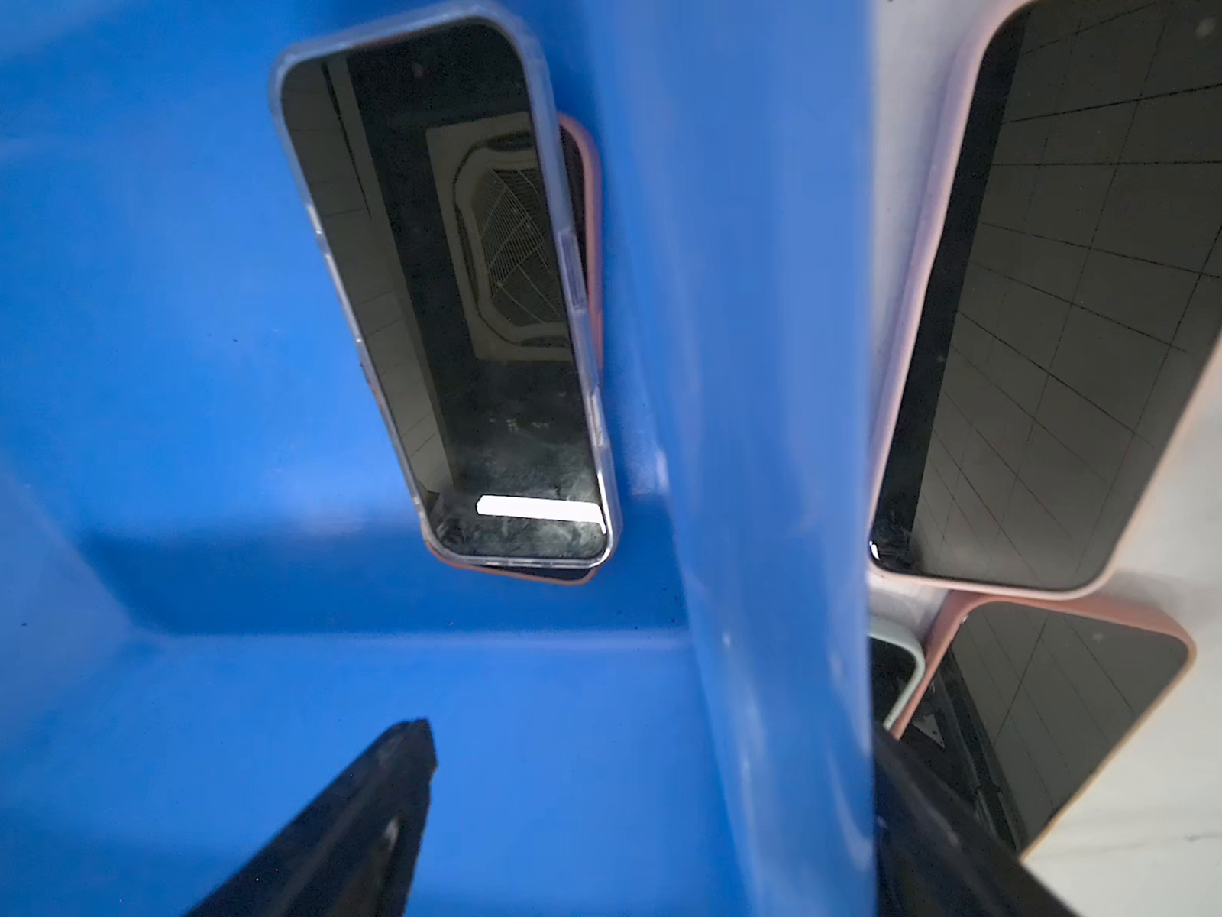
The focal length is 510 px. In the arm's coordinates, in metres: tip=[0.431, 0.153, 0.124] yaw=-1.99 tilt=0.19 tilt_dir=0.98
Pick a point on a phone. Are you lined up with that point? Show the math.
Phone: at (413, 103)
Where the gripper would land: (690, 501)
Error right in the picture ≈ -0.070 m
Error up in the picture ≈ 0.107 m
Picture right, in the arm's axes = (cos(yaw), sin(yaw)) = (cos(-1.99), sin(-1.99)) = (-0.407, -0.913)
Picture up, in the arm's axes = (-sin(yaw), cos(yaw)) = (0.913, -0.407)
Move = error right × picture right + error up × picture up = -0.070 × (-0.407, -0.913) + 0.107 × (0.913, -0.407) = (0.126, 0.020) m
Target = tip + move = (0.431, 0.153) + (0.126, 0.020) = (0.557, 0.173) m
Length of the move = √(0.126² + 0.020²) = 0.128 m
Lined up (within 0.02 m)? 0.128 ≥ 0.02, so no
